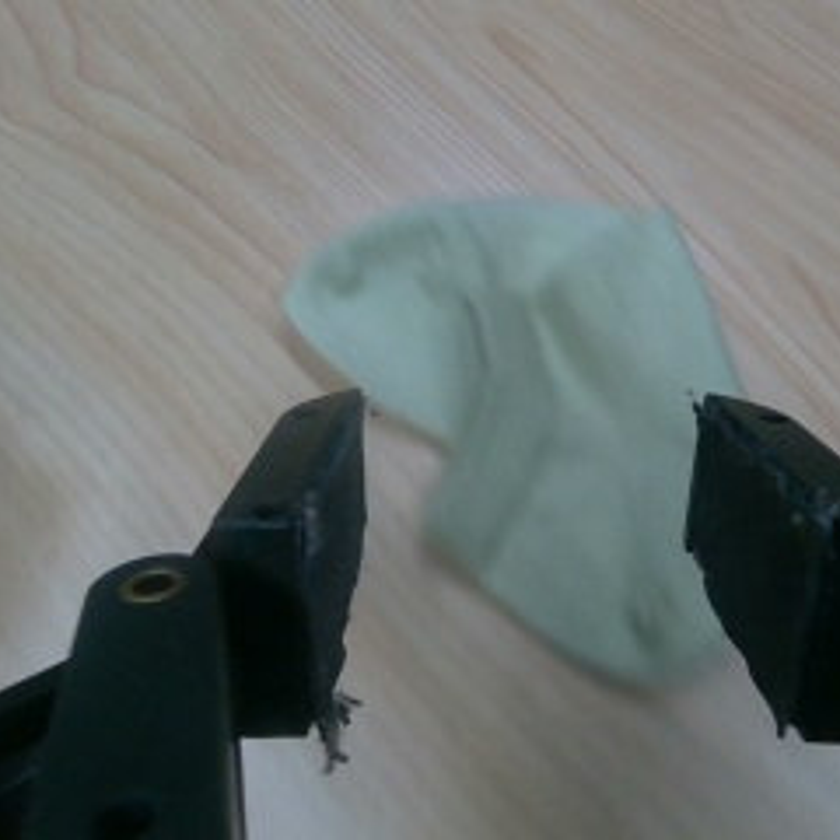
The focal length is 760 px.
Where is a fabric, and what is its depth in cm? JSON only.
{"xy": [512, 323], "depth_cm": 19.6}
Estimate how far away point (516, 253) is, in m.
0.204
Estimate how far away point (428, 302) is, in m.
0.197
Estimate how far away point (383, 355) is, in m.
0.192
